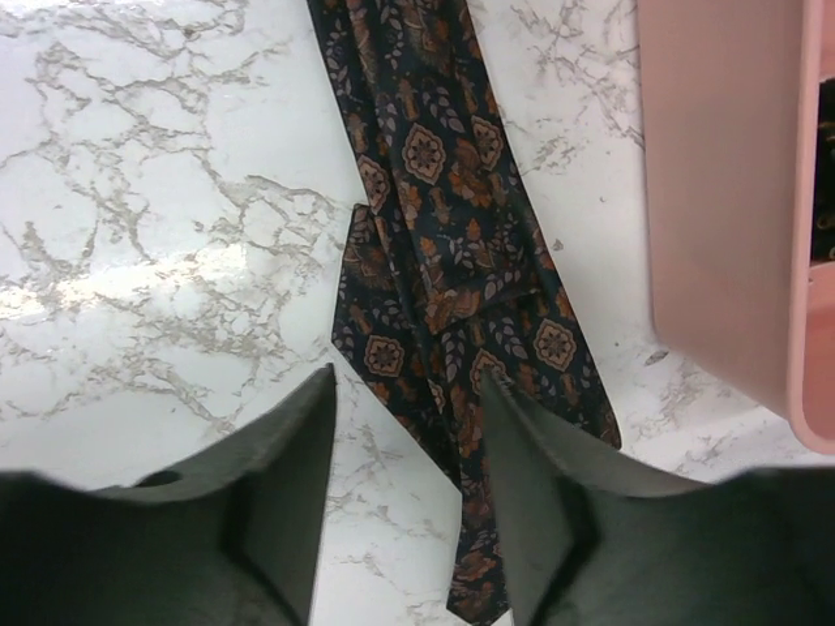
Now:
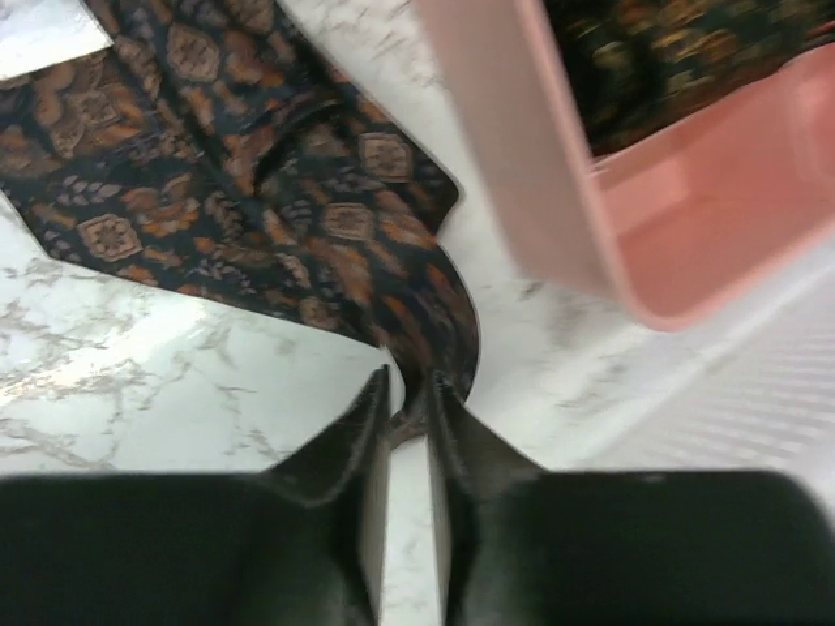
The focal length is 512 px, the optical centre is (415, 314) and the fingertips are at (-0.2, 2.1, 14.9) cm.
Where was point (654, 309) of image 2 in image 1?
[814, 429]
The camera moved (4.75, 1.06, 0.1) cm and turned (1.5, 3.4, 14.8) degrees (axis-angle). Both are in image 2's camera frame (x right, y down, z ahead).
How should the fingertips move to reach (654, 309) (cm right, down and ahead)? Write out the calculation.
In image 1: (814, 429)
Lens distortion: small
Corrected for the turn = (814, 429) rotated by (-1.5, -3.4, -14.8) degrees = (786, 340)
Shift in x = 786 − 654 = 132 px
Pixels from centre = 786 − 415 = 371 px
Depth = (focal length × move right − pixels from centre × move ahead) / shift = (512 × 4.75 − 371 × 0.1) / 132 = (2432 − 37.1) / 132 = 2394.9 / 132 = 18.1 cm
Right of the camera = (x − centre x) × depth / focal length = (654 − 415) × 18.1 / 512 = 8.4 cm
Down from the camera = (y − centre y) × depth / focal length = (309 − 314) × 18.1 / 512 = -0.2 cm
Offset = (right, down, depth) − fingertips = (8.4, -0.2, 18.1) − (-0.2, 2.1, 14.9) = (8.6, -2.3, 3.2) cm
Between the fingers? no
